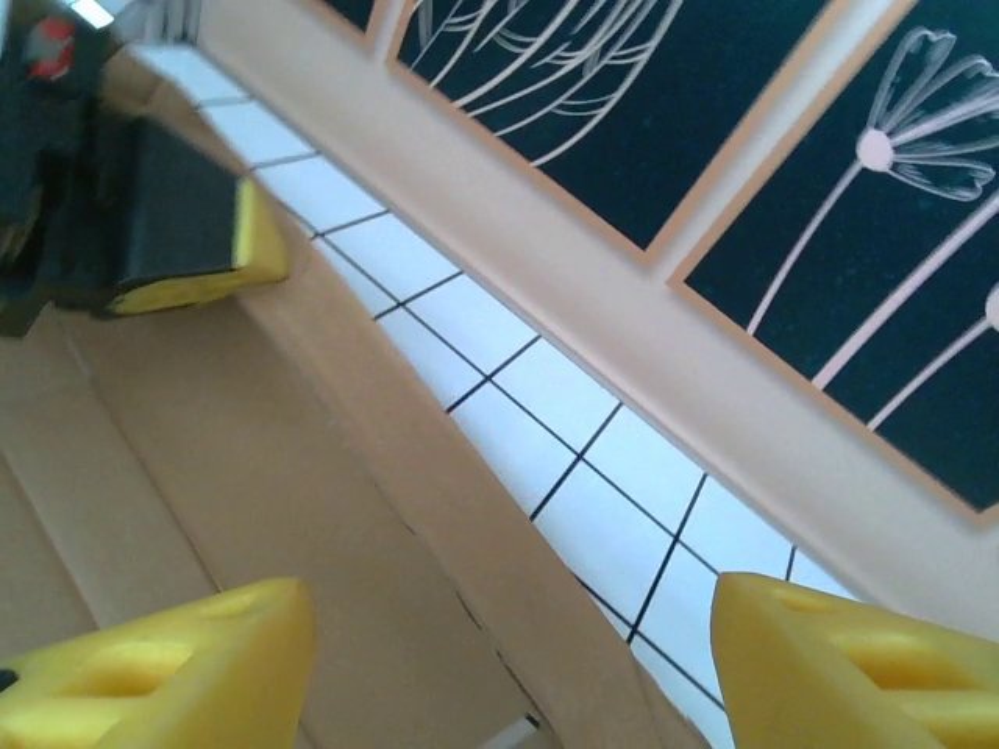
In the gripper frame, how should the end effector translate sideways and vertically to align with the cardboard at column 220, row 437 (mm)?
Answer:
left: 158 mm and down: 108 mm
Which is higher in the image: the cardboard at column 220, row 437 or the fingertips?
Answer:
the cardboard at column 220, row 437
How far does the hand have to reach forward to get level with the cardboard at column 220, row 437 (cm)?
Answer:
~22.3 cm
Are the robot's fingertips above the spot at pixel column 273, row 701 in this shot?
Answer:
yes
